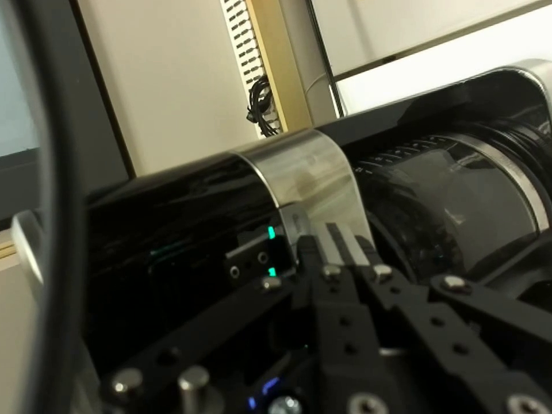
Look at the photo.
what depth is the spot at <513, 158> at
I'd estimate 0.29m.
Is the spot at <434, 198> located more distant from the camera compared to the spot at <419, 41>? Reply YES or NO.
NO.
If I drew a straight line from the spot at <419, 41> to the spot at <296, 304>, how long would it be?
Around 0.45m.
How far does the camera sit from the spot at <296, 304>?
Depth: 0.12m.
